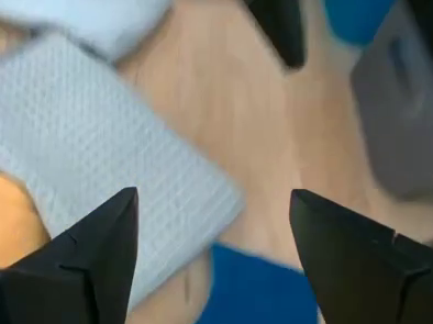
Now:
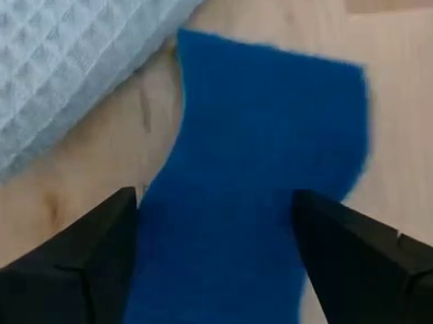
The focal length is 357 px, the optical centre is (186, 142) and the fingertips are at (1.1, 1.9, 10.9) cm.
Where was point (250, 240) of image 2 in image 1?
out of view
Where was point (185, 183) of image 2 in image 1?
out of view
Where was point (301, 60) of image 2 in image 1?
[277, 269]
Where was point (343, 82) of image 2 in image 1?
[301, 285]
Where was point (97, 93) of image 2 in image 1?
[161, 280]
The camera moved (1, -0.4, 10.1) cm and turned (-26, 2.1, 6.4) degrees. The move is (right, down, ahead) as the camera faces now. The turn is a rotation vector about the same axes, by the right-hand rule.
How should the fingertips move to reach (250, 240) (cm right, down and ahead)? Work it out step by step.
In image 1: out of view, so can't triangulate
Depth by eye ≈ 11.7 cm
Right of the camera = (x − centre x) × depth ÷ focal length = (250 − 186) × 11.7 ÷ 357 = 2.1 cm
Down from the camera = (y − centre y) × depth ÷ focal length = (240 − 142) × 11.7 ÷ 357 = 3.2 cm
From the fingertips = (right, down, depth) − fingertips = (2.1, 3.2, 11.7) − (1.1, 1.9, 10.9) = (1.0, 1.3, 0.8) cm
If I closed now, would that point be between the fingertips? maybe
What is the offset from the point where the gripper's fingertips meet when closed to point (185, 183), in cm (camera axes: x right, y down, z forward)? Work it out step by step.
In image 1: out of view, so can't triangulate
Depth by eye ≈ 11.6 cm
Right of the camera = (x − centre x) × depth ÷ focal length = (185 − 186) × 11.6 ÷ 357 = 0.0 cm
Down from the camera = (y − centre y) × depth ÷ focal length = (183 − 142) × 11.6 ÷ 357 = 1.3 cm
From the fingertips = (right, down, depth) − fingertips = (0.0, 1.3, 11.6) − (1.1, 1.9, 10.9) = (-1.1, -0.6, 0.7) cm
If I closed now, would that point be between the fingertips? maybe
